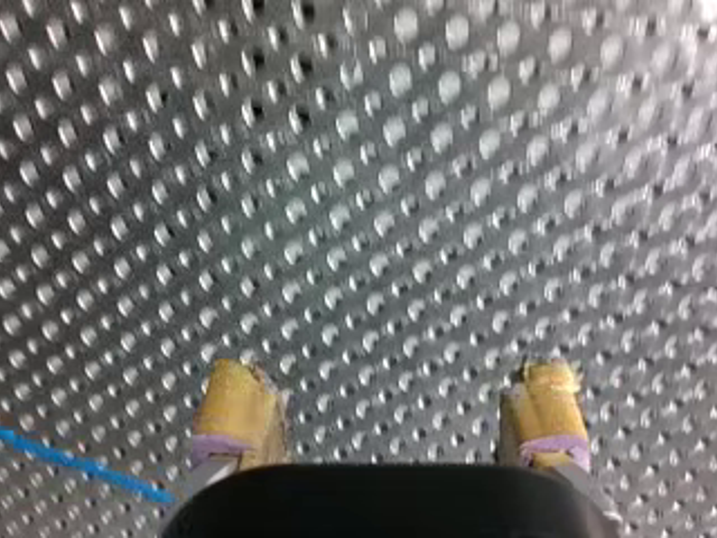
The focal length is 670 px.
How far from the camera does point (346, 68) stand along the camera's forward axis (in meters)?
0.274

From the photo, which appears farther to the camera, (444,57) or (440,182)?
(440,182)

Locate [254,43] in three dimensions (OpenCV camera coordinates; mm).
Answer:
(-41, -90, 275)

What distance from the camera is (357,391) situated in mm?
338

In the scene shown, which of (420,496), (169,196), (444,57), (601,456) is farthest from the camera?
(601,456)

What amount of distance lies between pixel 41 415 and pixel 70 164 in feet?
0.478

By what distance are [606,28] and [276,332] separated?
0.641 ft

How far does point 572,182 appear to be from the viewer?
28.2cm

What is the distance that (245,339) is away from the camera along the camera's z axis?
13.11 inches

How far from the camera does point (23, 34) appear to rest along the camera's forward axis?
285 mm

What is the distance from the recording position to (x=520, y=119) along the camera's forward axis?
0.273 m

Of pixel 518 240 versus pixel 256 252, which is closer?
pixel 518 240

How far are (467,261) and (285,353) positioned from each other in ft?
0.332

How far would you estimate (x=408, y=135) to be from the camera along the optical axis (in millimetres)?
282

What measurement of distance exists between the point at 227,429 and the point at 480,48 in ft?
0.645

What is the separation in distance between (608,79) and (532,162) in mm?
42

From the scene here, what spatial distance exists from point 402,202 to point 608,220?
0.089 meters

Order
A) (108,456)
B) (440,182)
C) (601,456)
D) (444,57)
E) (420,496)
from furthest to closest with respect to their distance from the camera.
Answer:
(108,456)
(601,456)
(440,182)
(444,57)
(420,496)

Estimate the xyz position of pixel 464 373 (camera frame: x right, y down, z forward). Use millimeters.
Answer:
(52, 51, 328)

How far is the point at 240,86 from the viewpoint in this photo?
11.11 inches

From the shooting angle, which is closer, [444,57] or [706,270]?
[444,57]

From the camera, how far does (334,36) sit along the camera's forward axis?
0.885 ft

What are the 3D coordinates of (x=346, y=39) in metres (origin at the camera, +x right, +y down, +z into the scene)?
(-0.005, -0.090, 0.269)
